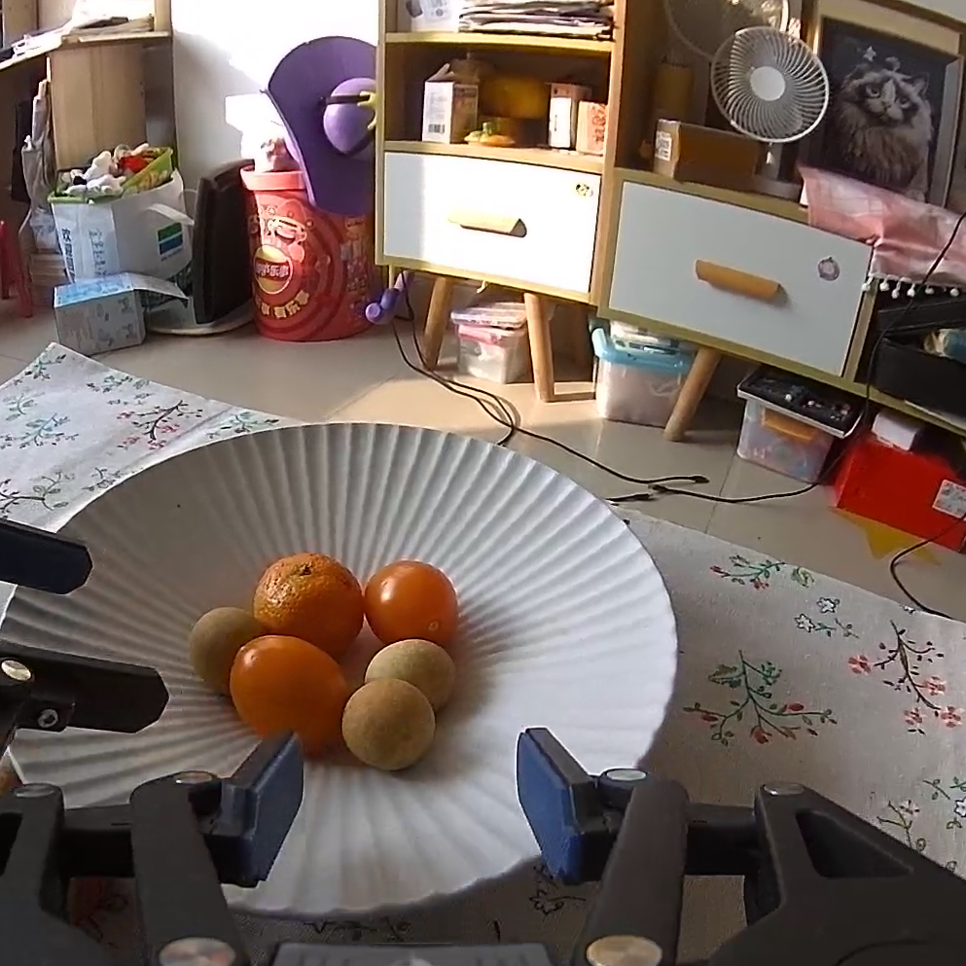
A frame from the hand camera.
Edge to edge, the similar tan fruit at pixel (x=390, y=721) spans 25 millimeters.
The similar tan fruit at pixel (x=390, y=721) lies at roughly 186 millimeters from the camera.
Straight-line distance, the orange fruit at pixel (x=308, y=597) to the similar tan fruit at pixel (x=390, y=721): 55 millimeters.
